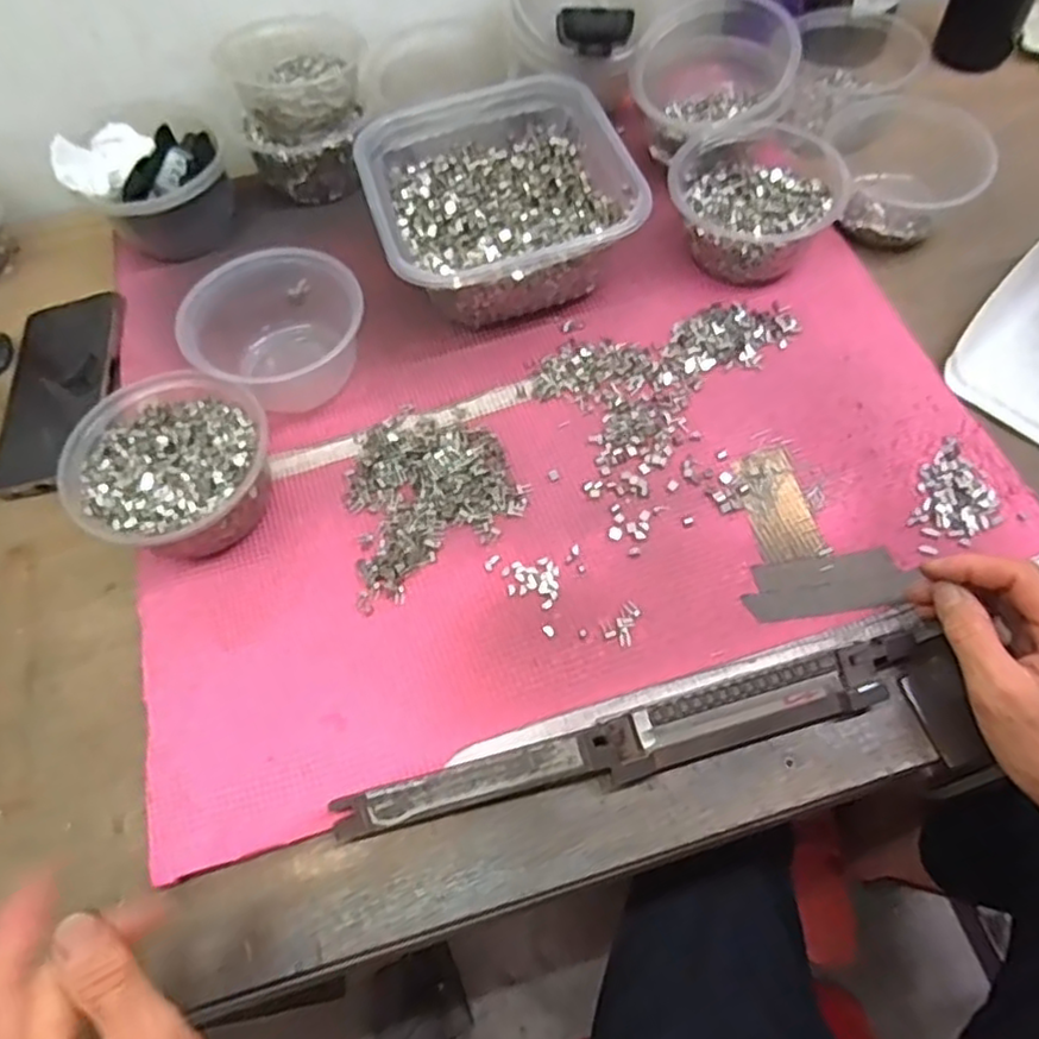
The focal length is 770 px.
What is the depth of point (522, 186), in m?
0.513
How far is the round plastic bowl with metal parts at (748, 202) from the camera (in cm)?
54.5
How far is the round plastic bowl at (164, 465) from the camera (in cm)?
46.3
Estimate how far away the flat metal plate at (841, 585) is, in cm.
43.5
